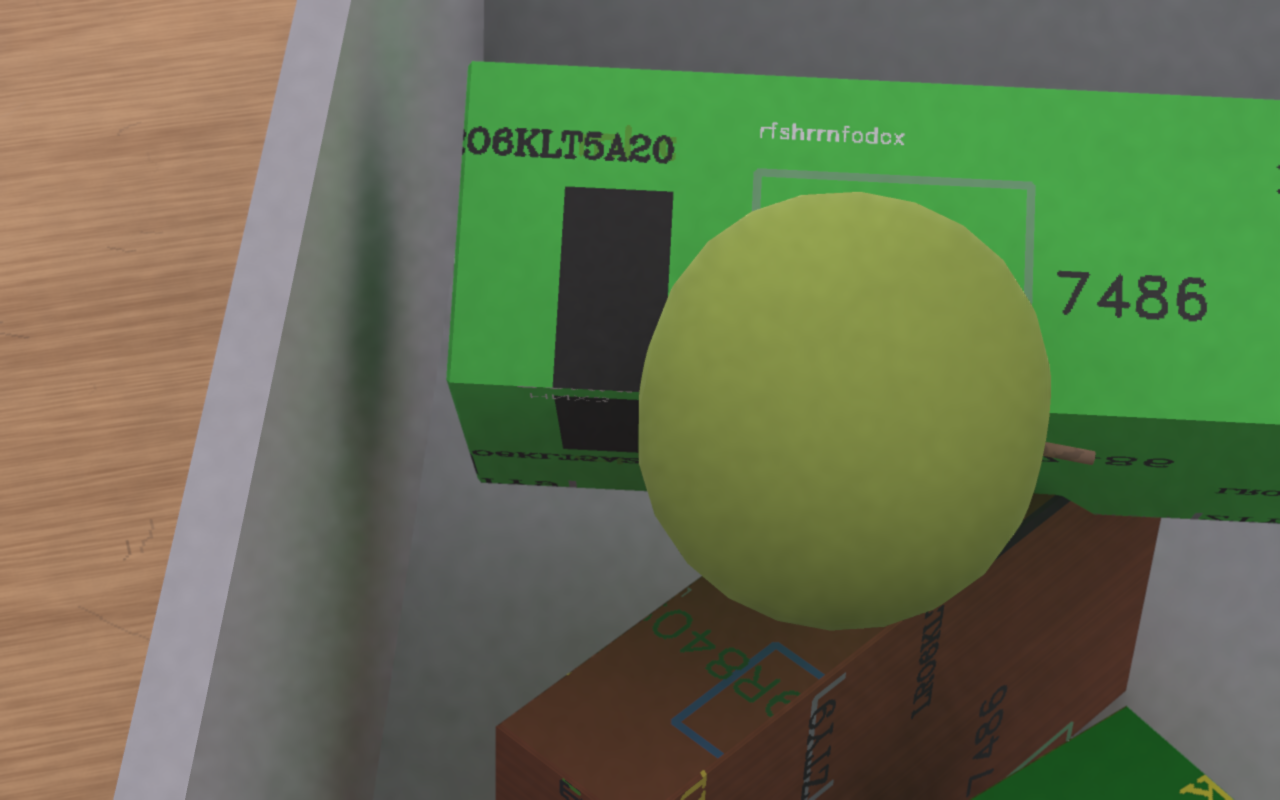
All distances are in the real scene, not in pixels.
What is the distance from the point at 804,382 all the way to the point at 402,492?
0.249 metres

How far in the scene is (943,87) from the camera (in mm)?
605

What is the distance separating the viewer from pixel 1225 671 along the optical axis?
0.761 m

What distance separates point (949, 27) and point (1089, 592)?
0.854 feet

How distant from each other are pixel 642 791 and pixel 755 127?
5.07 inches

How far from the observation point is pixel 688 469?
1.742ft

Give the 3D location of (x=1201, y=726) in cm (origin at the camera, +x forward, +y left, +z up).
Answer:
(74.8, -13.3, -7.7)

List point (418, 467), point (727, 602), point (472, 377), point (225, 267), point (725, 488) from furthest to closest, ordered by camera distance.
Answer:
point (225, 267) → point (418, 467) → point (727, 602) → point (472, 377) → point (725, 488)

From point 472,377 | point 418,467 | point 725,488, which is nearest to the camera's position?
point 725,488

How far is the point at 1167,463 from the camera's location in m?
0.629

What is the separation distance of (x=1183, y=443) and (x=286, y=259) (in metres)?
0.187

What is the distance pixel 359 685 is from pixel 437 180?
0.168m

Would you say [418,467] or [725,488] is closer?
[725,488]

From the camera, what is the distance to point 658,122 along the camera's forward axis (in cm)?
60.4

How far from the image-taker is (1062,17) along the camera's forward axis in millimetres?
913

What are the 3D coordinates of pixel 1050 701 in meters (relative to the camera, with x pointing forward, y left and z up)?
(0.721, -0.094, -0.069)

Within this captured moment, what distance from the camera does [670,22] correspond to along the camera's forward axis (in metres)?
0.921

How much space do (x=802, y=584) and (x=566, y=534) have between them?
10.28 inches

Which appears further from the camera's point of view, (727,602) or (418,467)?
(418,467)

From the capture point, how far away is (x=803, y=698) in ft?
2.040

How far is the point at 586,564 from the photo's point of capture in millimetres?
781

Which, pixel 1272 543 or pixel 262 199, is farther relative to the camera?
pixel 1272 543

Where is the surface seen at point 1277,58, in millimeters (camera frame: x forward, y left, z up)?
(918, -186, 99)
